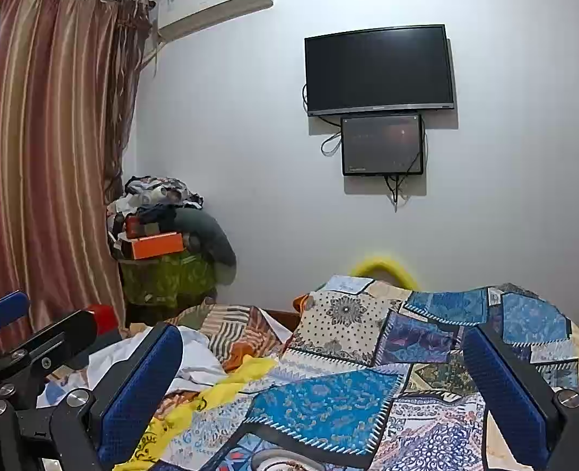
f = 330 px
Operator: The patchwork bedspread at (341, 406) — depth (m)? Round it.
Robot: about 0.5 meters
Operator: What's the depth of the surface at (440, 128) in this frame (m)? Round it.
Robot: about 1.4 meters
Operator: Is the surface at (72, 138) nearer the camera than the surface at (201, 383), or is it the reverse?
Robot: the surface at (201, 383)
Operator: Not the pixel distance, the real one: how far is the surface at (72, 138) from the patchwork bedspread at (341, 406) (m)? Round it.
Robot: about 2.0 meters
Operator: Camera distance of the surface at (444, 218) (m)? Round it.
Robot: about 1.5 meters
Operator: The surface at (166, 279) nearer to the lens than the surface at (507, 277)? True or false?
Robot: false
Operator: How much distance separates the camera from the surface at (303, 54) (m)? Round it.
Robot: about 1.6 meters
